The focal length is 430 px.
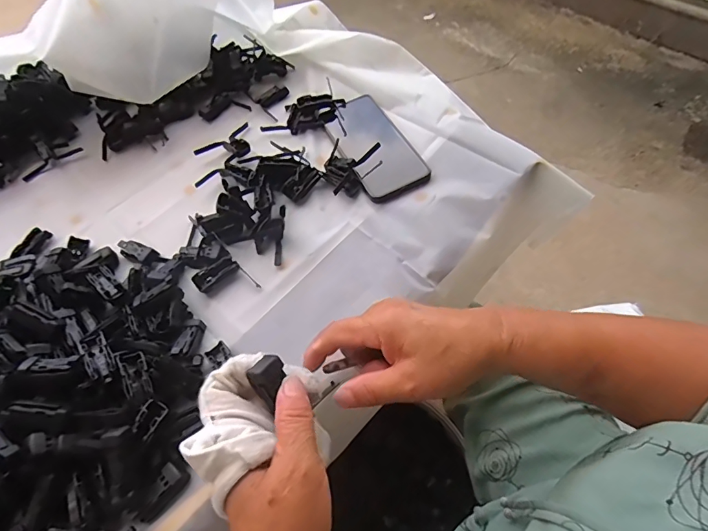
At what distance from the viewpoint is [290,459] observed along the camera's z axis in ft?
0.760

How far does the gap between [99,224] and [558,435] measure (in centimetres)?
57.3

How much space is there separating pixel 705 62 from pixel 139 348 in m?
1.674

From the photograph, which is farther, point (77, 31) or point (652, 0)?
point (652, 0)

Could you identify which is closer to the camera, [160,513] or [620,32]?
[160,513]

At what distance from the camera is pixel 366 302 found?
1.382 ft

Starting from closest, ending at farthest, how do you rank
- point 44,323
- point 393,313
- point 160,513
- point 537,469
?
1. point 393,313
2. point 160,513
3. point 44,323
4. point 537,469

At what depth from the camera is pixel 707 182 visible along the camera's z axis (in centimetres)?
109.8

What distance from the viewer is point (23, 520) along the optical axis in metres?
0.332

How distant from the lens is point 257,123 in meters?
0.577

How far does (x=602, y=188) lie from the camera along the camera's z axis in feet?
3.697

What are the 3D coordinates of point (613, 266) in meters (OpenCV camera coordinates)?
(0.575, 0.002, 0.960)

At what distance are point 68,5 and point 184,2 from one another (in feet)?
0.417

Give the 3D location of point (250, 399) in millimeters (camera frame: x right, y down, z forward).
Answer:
(-65, 84, 271)

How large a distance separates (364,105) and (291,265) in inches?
9.64

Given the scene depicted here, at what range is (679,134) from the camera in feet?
3.930

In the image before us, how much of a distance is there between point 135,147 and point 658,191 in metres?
1.188

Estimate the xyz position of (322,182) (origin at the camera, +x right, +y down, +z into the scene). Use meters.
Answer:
(-0.037, -0.098, 0.511)

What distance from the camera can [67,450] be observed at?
338mm

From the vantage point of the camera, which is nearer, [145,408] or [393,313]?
[393,313]

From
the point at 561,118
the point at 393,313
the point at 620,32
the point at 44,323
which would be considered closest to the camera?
the point at 393,313

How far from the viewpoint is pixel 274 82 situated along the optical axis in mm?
629

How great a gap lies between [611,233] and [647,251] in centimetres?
8.3
